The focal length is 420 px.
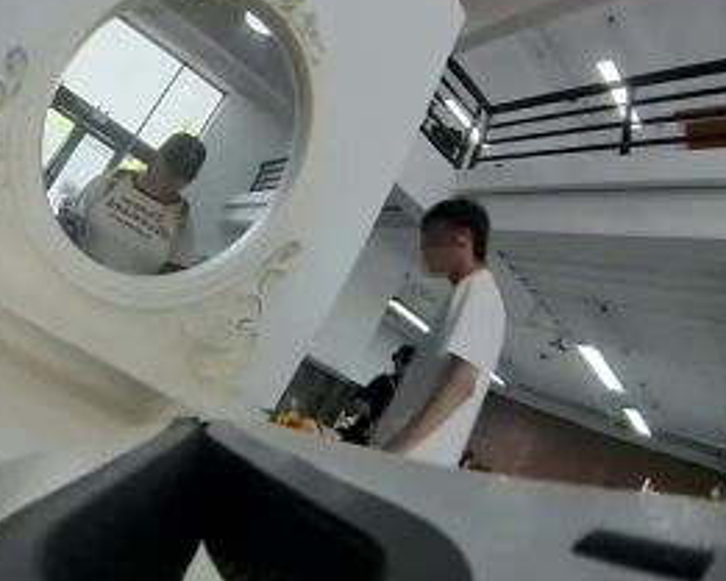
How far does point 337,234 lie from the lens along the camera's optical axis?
880 millimetres

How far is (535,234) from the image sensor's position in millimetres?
2978

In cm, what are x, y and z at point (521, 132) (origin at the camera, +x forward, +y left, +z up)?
(377.7, -148.5, 135.5)

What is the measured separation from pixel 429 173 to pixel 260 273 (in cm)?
287.3

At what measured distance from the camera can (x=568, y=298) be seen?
14.158 ft

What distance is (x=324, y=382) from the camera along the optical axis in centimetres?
452.6

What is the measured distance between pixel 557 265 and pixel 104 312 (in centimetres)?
383.7

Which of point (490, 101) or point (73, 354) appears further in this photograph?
point (490, 101)

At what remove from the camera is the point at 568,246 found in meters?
2.939

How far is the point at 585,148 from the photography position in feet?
10.429

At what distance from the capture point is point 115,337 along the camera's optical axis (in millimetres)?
601

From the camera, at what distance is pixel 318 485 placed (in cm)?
8.2

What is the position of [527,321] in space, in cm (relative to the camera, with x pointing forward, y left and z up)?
(512.4, -189.2, -36.9)

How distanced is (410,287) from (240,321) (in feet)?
16.134

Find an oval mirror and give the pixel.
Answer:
[162, 132]

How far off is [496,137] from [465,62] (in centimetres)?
151.8

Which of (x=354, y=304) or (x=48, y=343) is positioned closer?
(x=48, y=343)

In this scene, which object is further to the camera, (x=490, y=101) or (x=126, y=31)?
(x=490, y=101)
